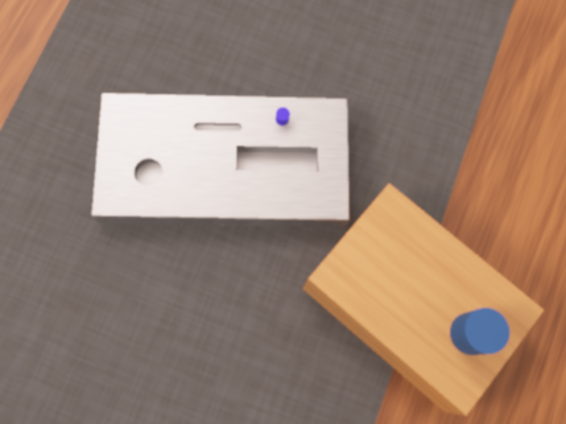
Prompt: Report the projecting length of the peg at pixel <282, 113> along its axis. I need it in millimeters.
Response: 10

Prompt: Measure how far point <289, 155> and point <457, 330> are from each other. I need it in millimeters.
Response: 141

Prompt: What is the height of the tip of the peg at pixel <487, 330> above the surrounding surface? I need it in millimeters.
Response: 28

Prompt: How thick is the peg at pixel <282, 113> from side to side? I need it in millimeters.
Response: 8

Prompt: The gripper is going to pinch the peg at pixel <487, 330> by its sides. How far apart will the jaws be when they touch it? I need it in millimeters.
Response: 22

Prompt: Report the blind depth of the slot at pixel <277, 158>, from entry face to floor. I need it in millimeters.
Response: 12

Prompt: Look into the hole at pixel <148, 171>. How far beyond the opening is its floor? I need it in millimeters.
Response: 9

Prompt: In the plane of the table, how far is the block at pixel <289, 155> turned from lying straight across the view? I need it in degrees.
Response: 0

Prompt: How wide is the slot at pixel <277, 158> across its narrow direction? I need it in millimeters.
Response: 15

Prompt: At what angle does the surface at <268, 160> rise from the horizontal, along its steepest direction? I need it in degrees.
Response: 0

